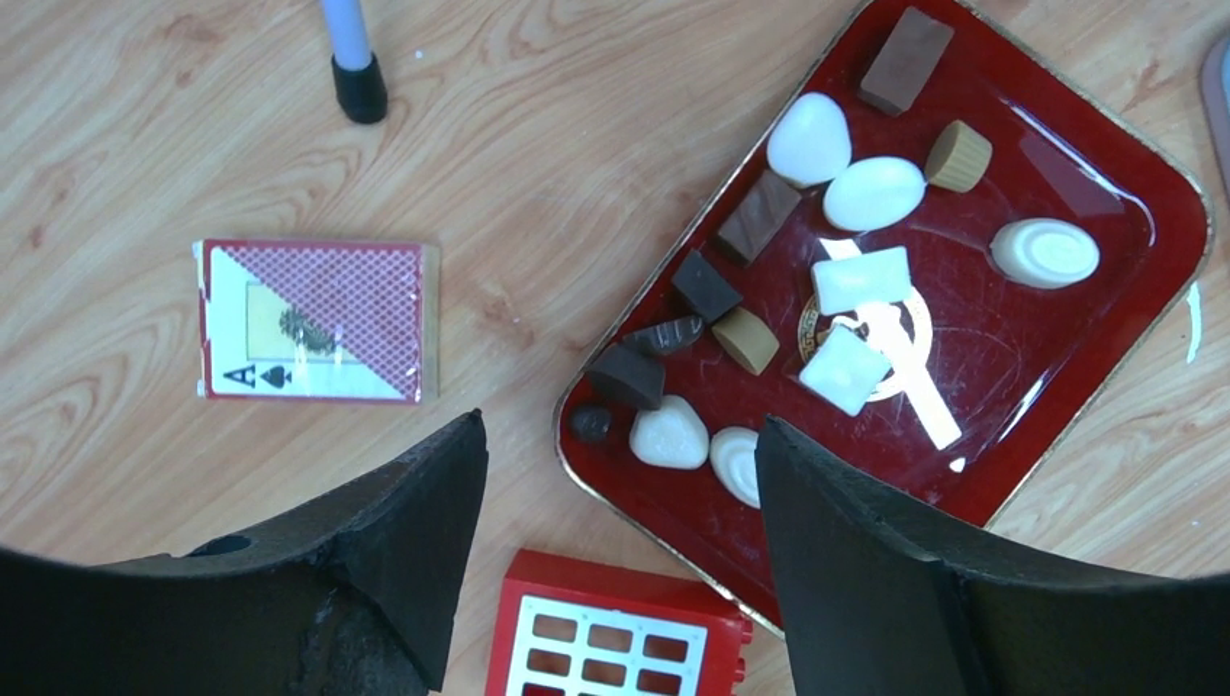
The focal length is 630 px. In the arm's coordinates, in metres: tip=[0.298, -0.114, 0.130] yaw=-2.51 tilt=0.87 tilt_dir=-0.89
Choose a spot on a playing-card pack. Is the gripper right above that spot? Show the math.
Playing-card pack: at (315, 318)
Going straight down, the gripper lands at: (635, 395)
Offset right in the image ≈ -0.129 m
Offset up in the image ≈ 0.027 m
Image right, in the arm's axes = (cos(yaw), sin(yaw)) = (cos(-2.51), sin(-2.51)) = (-0.807, -0.590)
Image up, in the arm's axes = (-sin(yaw), cos(yaw)) = (0.590, -0.807)
Move = offset right × image right + offset up × image up = -0.129 × (-0.807, -0.590) + 0.027 × (0.590, -0.807) = (0.120, 0.054) m
Target = tip + move = (0.298, -0.114) + (0.120, 0.054) = (0.418, -0.060) m
Length of the move = √(0.120² + 0.054²) = 0.132 m
Lined up (within 0.02 m)? 0.132 ≥ 0.02, so no
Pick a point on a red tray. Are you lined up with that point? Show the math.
Red tray: at (1030, 370)
Going straight down, the gripper lands at: (635, 395)
Offset right in the image ≈ 0.164 m
Offset up in the image ≈ 0.010 m
Image right, in the arm's axes = (cos(yaw), sin(yaw)) = (cos(-2.51), sin(-2.51)) = (-0.807, -0.590)
Image up, in the arm's axes = (-sin(yaw), cos(yaw)) = (0.590, -0.807)
Move = offset right × image right + offset up × image up = 0.164 × (-0.807, -0.590) + 0.010 × (0.590, -0.807) = (-0.126, -0.105) m
Target = tip + move = (0.298, -0.114) + (-0.126, -0.105) = (0.172, -0.219) m
Length of the move = √((-0.126)² + (-0.105)²) = 0.164 m
Lined up (within 0.02 m)? 0.164 ≥ 0.02, so no
